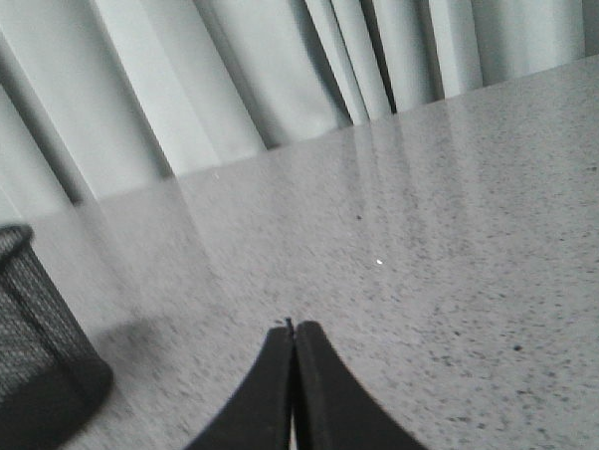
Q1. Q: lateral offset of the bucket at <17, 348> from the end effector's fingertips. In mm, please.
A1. 131 mm to the left, roughly.

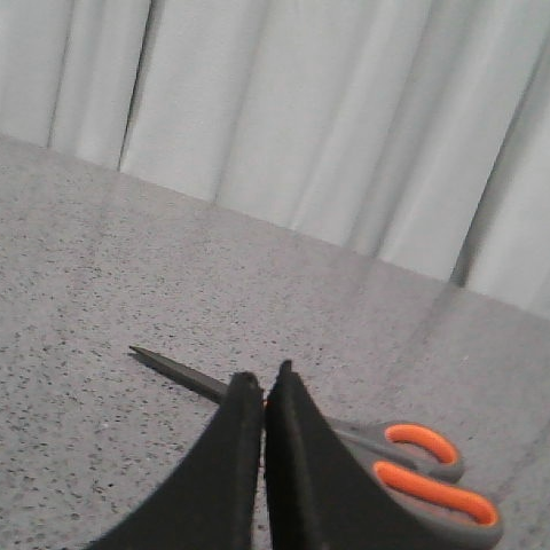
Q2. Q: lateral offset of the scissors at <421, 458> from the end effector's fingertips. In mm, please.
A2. 80 mm to the right, roughly.

